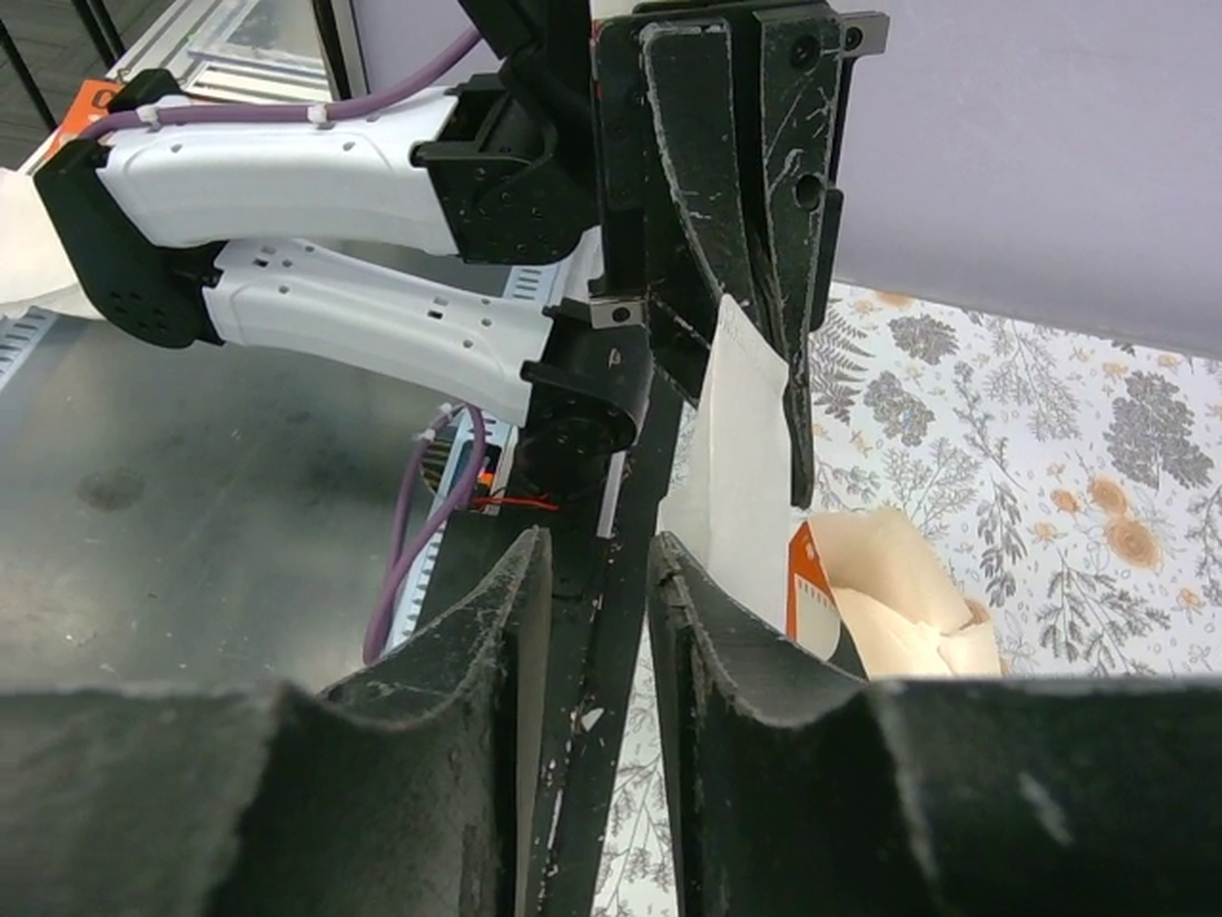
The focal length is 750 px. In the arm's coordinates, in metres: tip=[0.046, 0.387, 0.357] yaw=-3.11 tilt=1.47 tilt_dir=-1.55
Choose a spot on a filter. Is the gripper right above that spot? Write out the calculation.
Filter: at (737, 461)
Going straight down, the gripper lands at: (543, 817)
Gap right in the picture ≈ 0.032 m
Gap up in the picture ≈ 0.025 m
Picture right, in the arm's axes = (cos(yaw), sin(yaw)) = (cos(-3.11), sin(-3.11)) = (-1.000, -0.032)
Picture up, in the arm's axes = (-sin(yaw), cos(yaw)) = (0.032, -1.000)
Move = gap right * picture right + gap up * picture up = 0.032 * (-1.000, -0.032) + 0.025 * (0.032, -1.000) = (-0.031, -0.026) m
Goal = tip + move = (0.046, 0.387) + (-0.031, -0.026) = (0.015, 0.361) m
Length of the move = sqrt((-0.031)^2 + (-0.026)^2) = 0.040 m
Lined up (within 0.02 m)? 0.040 >= 0.02, so no
